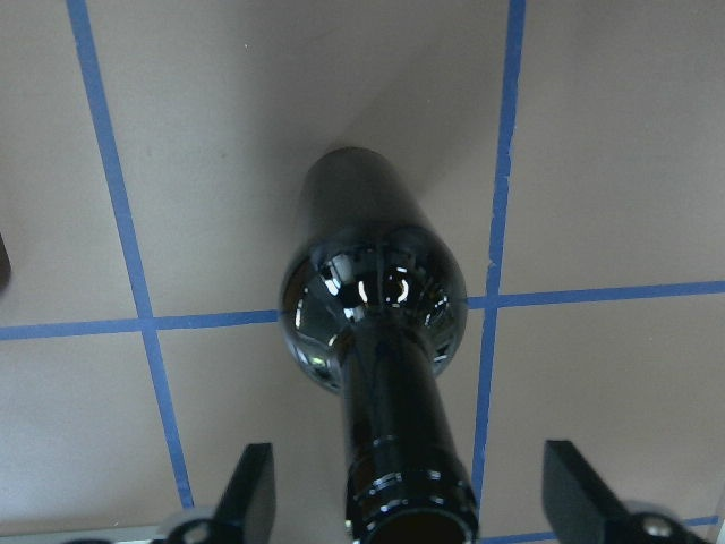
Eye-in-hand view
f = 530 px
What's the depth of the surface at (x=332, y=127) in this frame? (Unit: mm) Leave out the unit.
317
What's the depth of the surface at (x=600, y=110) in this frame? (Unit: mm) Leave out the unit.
324
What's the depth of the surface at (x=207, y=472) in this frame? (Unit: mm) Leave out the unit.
420
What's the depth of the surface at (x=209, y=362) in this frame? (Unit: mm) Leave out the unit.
378
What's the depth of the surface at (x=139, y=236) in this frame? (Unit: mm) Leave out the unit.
336
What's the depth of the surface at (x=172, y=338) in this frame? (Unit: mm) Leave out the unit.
368
